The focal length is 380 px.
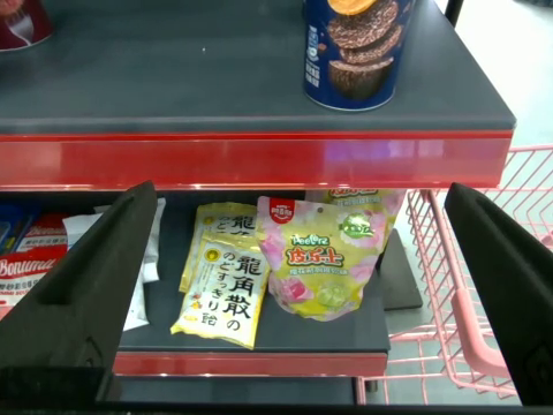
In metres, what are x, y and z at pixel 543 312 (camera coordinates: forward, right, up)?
(0.080, 0.056, -0.022)

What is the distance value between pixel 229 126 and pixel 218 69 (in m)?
0.078

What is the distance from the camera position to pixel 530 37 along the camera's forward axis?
243.1 centimetres

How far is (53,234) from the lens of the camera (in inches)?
27.26

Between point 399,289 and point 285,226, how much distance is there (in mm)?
768

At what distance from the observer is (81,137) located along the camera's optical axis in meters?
0.255

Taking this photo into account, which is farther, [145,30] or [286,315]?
[286,315]

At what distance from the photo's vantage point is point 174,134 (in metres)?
0.253

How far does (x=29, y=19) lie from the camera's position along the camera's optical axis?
0.334 meters

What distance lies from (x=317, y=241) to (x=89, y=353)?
1.442ft

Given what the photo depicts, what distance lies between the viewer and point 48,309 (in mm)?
75

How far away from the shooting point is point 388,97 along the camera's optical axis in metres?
0.260

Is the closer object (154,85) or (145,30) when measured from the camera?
(154,85)

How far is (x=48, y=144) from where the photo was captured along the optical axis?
257 millimetres

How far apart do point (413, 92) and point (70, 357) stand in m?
0.262

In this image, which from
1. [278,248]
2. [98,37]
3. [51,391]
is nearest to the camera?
[51,391]

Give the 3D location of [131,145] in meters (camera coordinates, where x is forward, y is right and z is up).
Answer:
(0.255, -0.098, 0.042)

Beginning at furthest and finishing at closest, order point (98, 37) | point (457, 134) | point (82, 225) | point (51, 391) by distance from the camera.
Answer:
point (82, 225)
point (98, 37)
point (457, 134)
point (51, 391)

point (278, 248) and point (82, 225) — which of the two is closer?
point (278, 248)

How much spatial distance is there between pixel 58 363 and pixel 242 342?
528mm

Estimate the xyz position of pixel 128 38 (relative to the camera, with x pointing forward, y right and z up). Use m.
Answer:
(0.353, -0.139, 0.158)

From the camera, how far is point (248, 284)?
0.616 metres

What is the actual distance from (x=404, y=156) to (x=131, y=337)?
512 mm
